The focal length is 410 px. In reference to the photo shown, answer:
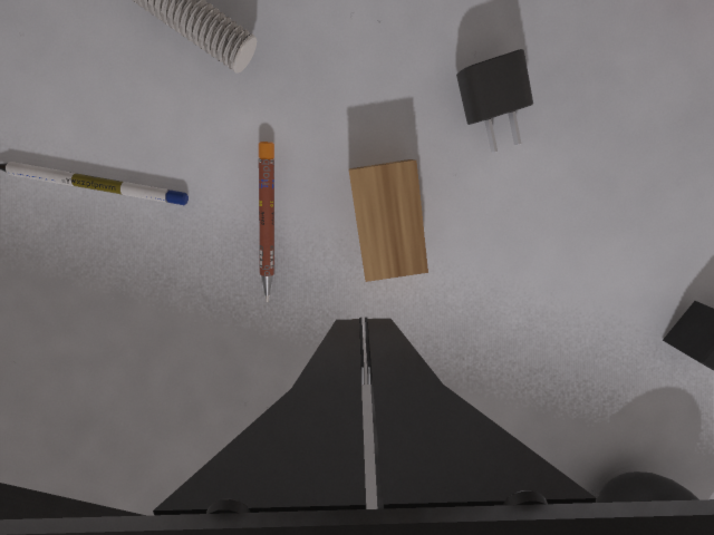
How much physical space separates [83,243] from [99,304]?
1.51 inches

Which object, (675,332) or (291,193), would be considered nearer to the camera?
(291,193)

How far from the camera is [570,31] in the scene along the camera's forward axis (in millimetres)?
214

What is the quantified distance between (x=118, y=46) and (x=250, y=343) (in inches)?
7.03

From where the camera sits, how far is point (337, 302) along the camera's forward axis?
0.828ft

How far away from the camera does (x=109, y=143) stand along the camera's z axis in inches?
8.88

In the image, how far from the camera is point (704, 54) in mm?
218

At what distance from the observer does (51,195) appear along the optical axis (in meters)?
0.23

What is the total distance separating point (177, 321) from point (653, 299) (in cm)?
29.5

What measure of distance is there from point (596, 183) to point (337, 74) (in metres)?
0.16

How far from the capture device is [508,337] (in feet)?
0.85

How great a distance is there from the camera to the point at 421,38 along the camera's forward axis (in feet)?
0.70

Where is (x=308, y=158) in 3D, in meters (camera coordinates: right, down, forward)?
(-0.027, -0.061, 0.229)

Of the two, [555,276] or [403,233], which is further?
[555,276]

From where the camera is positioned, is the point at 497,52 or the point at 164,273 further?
the point at 164,273

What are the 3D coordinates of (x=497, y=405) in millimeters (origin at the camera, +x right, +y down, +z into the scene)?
(93, 92, 274)

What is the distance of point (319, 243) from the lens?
24.2cm
